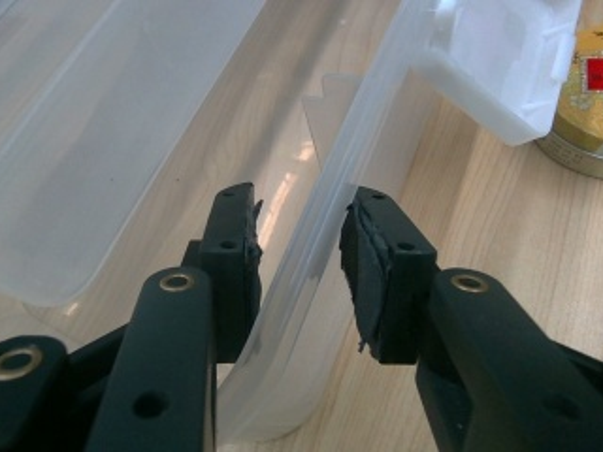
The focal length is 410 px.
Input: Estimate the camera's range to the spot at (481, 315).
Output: 0.068 meters.
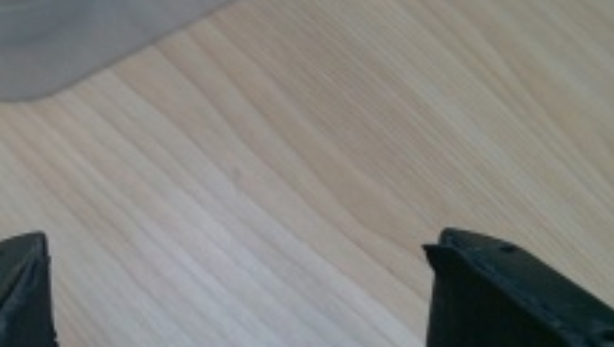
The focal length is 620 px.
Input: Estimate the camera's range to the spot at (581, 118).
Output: 0.265 meters.
